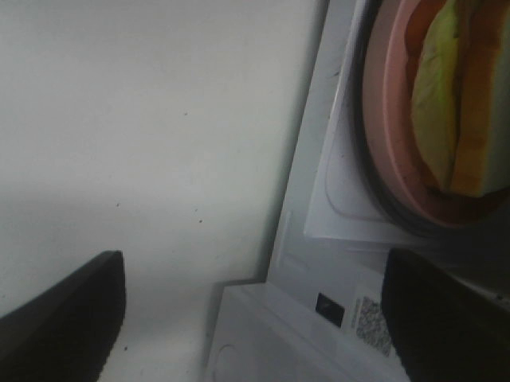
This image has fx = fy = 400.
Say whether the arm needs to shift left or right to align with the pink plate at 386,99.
right

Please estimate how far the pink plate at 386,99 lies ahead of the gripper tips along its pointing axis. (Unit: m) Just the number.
0.135

